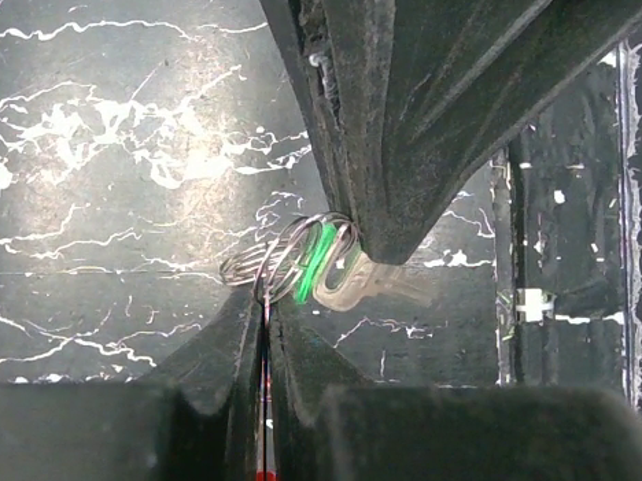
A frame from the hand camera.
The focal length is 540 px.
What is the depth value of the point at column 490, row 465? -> ~3.2 cm
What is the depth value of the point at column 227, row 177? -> ~33.6 cm
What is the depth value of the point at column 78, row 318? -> ~33.1 cm
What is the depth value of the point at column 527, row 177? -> ~35.2 cm
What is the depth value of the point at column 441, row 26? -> ~9.6 cm
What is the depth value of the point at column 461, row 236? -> ~34.6 cm
